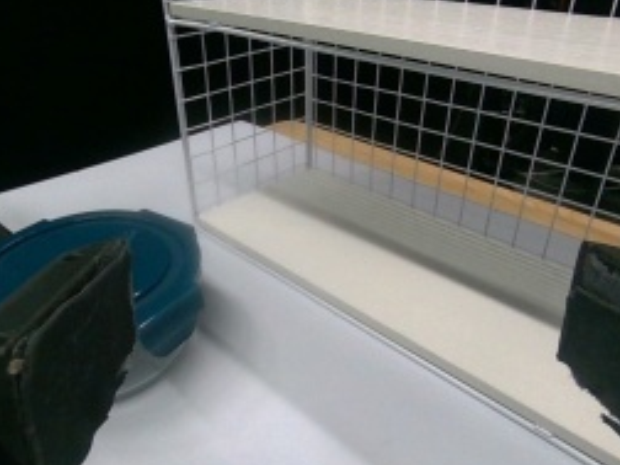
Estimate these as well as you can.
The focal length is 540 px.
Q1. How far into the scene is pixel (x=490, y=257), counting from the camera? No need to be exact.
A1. roughly 45 cm

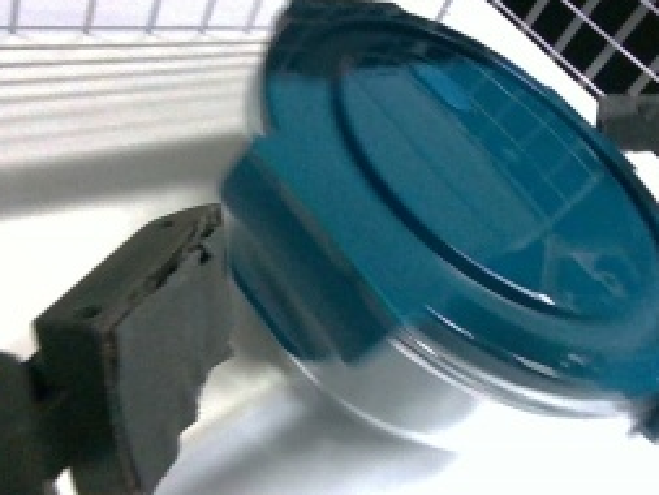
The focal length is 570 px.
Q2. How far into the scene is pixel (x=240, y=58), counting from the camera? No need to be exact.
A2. roughly 27 cm

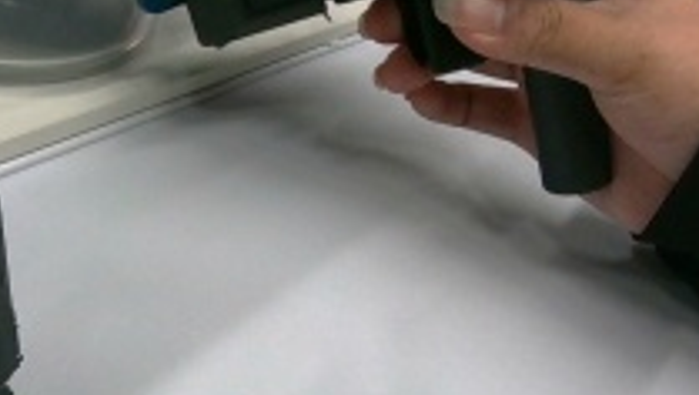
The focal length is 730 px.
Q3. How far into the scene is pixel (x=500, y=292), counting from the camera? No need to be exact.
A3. roughly 27 cm

